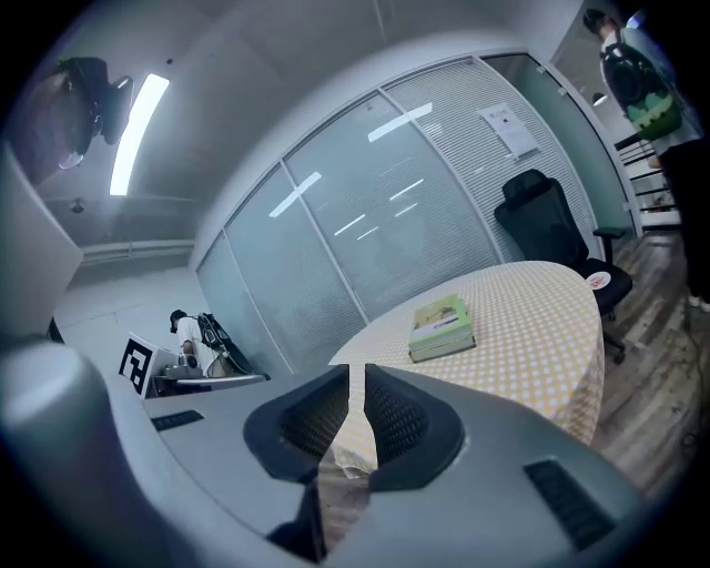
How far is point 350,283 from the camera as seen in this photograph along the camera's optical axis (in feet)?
4.303

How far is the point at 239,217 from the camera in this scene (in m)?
1.583

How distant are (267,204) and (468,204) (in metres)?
1.712

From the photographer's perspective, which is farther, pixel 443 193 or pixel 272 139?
pixel 272 139

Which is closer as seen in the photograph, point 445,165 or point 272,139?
point 445,165

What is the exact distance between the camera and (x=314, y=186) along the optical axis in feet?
4.163

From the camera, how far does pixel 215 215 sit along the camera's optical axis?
1699mm

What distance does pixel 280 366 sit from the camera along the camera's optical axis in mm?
1725

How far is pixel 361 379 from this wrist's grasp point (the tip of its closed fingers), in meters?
0.439

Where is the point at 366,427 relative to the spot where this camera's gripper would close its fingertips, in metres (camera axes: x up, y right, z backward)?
(-0.241, 0.030, -0.170)

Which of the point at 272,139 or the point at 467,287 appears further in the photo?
the point at 272,139

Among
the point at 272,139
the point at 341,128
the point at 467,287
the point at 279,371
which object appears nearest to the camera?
the point at 467,287

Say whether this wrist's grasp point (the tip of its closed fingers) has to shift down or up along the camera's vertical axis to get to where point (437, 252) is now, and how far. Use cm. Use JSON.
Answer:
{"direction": "up", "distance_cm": 26.3}

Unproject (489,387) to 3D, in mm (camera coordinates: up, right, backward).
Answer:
(-180, 230, -212)

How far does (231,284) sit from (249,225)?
76.8cm

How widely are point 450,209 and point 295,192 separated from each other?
1261 mm

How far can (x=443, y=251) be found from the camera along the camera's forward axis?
3.511 ft

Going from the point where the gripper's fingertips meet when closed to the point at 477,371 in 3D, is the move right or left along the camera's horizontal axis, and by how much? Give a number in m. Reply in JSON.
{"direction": "right", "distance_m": 0.248}

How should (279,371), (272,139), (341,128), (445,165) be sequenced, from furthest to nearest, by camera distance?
(279,371) → (272,139) → (341,128) → (445,165)

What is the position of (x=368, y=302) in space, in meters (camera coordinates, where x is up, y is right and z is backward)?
(-0.153, 0.107, -1.290)

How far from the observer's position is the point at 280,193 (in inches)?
54.30

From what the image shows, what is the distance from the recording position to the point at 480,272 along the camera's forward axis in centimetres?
75.5

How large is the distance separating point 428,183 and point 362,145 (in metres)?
0.603

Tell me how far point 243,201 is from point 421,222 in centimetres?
177.7

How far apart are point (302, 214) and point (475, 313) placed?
1392 millimetres

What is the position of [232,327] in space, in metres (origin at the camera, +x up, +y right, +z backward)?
(-0.604, -1.638, -1.902)

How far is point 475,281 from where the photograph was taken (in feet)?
2.302
